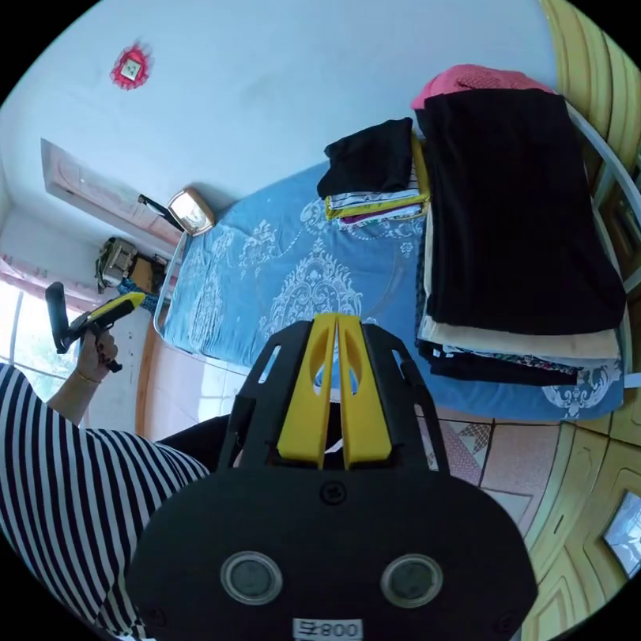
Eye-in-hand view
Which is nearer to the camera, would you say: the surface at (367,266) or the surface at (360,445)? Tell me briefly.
Looks like the surface at (360,445).
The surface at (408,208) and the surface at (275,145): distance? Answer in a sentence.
It's about 72.3 centimeters.
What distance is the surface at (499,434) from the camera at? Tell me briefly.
59.4 centimeters, roughly.
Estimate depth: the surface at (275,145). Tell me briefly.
Maybe 82.1 centimeters.
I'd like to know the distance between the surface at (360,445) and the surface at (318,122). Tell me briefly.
Looks like 103.9 centimeters.
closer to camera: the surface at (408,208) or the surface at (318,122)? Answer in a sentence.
That's the surface at (408,208).
